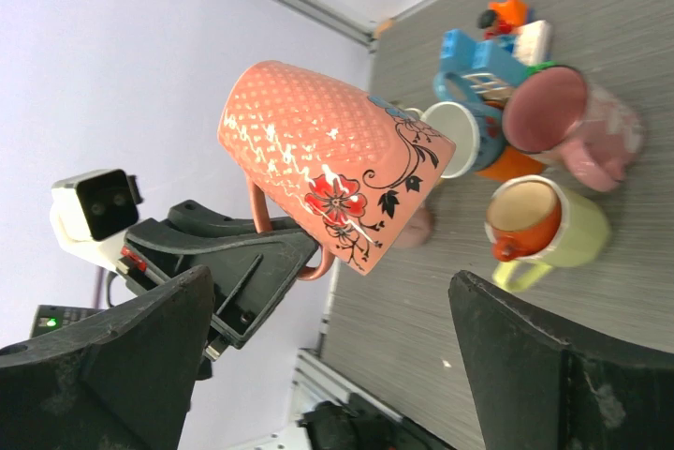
In a depth map where nearer surfaces are rendered brighter, which of the pink mug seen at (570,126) or the cup would appear brighter?
Answer: The cup.
Which direction, left or right in the image, do you nudge the pink mug to move it nearer the cup?
Answer: Left.
Suppose you stand behind the camera facing the same way. Which shoulder, left or right, is the pink mug closer to?
Answer: Right.
